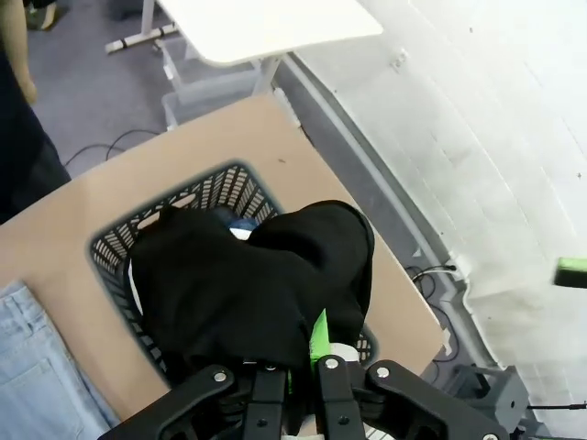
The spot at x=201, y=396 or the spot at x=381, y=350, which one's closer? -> The spot at x=201, y=396 is closest.
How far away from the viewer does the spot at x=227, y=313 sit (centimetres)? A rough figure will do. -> Depth: 12 centimetres.
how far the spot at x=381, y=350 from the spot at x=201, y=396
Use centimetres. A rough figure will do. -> roughly 49 centimetres
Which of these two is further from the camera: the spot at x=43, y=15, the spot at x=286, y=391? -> Looks like the spot at x=43, y=15.
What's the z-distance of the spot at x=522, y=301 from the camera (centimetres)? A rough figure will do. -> 135 centimetres, roughly.
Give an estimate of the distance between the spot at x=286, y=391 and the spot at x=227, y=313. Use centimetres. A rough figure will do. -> About 4 centimetres.
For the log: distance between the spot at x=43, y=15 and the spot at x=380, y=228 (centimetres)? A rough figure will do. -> Approximately 249 centimetres.
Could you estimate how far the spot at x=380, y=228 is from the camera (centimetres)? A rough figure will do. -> That's 171 centimetres.
